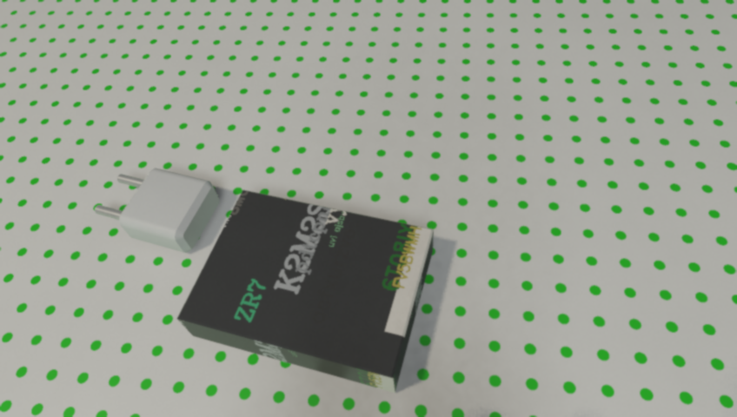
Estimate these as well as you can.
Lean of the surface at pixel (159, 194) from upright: 90°
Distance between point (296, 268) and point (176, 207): 67 mm
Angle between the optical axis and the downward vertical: 34°
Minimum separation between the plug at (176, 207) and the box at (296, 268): 18 mm
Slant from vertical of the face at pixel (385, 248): 90°
